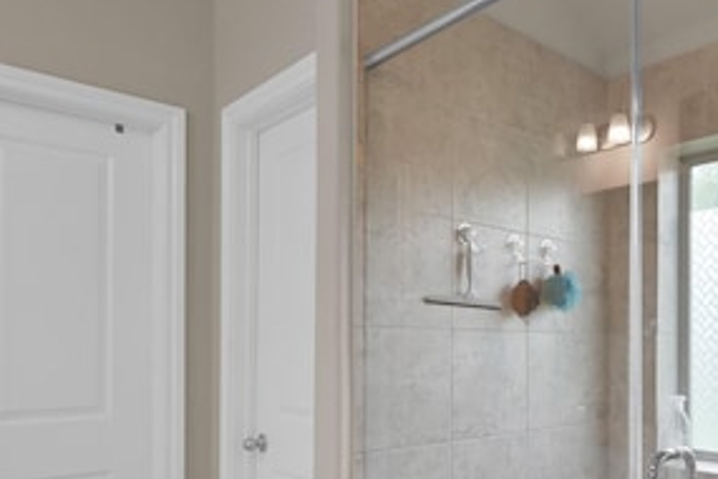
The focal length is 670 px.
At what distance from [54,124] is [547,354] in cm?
180

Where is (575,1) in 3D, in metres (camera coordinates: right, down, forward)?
(0.52, -0.56, 1.62)

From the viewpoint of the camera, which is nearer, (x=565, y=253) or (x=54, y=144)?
(x=565, y=253)

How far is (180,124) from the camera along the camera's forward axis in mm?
2636

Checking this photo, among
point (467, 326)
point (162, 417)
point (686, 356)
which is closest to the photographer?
point (686, 356)

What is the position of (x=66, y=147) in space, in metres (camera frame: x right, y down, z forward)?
(-0.91, -0.27, 2.51)

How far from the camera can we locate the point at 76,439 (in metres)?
2.39

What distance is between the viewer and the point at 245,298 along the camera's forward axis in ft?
8.24

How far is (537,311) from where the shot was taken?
1.58 metres

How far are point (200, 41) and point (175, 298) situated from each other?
0.94 meters

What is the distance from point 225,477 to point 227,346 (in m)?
0.46

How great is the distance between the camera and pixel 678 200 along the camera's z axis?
1430mm

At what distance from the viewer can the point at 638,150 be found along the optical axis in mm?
1457

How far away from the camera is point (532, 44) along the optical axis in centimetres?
170

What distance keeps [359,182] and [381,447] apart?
2.25ft

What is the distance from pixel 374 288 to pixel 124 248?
112 centimetres

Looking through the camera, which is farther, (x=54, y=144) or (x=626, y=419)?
(x=54, y=144)

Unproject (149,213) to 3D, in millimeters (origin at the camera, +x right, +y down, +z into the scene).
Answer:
(-693, -69, 2600)

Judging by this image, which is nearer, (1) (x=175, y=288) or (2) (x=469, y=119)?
(2) (x=469, y=119)

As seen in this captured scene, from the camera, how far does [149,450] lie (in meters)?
2.48

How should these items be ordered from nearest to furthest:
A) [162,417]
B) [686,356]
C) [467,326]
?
[686,356]
[467,326]
[162,417]

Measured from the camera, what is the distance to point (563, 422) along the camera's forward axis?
1.50 meters

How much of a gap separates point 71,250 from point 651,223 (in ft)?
6.15
